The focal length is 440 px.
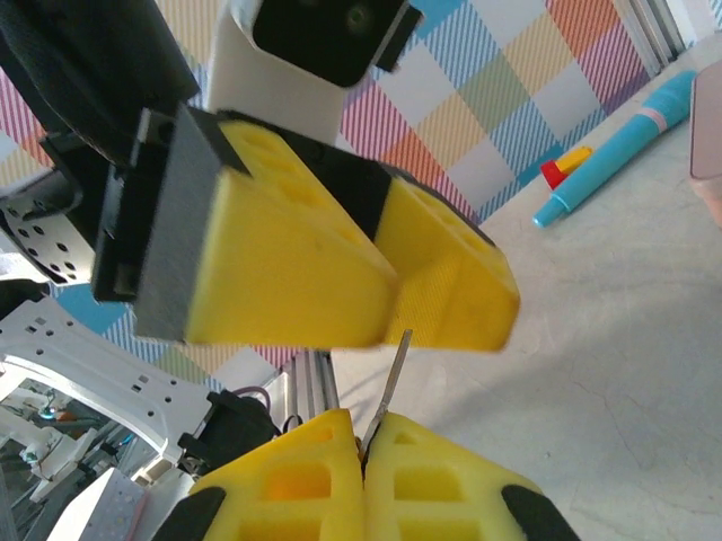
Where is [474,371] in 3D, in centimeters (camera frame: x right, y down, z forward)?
(11.9, 9.9, 44.3)

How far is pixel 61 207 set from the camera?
21.5 centimetres

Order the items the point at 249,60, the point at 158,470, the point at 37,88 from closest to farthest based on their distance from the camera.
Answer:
the point at 249,60 → the point at 37,88 → the point at 158,470

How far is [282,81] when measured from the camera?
0.145 metres

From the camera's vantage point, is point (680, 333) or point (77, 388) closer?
point (680, 333)

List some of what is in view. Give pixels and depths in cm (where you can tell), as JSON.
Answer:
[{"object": "key", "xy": [392, 378]}, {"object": "teal marker", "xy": [615, 141], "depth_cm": 50.6}]

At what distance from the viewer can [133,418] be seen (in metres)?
0.391

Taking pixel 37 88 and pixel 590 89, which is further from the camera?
pixel 590 89

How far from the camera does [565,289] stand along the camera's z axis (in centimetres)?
44.0

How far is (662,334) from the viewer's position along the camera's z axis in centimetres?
33.2

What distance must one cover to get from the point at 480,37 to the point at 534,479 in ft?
1.958

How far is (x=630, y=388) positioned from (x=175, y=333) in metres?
0.339

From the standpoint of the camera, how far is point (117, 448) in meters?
1.115

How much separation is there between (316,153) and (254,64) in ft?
0.112

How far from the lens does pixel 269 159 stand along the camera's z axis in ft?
0.329

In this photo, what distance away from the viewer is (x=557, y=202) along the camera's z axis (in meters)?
0.517

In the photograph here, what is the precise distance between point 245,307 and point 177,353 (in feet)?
2.369

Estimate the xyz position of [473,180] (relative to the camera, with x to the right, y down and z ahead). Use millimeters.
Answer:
(190, -148, 717)
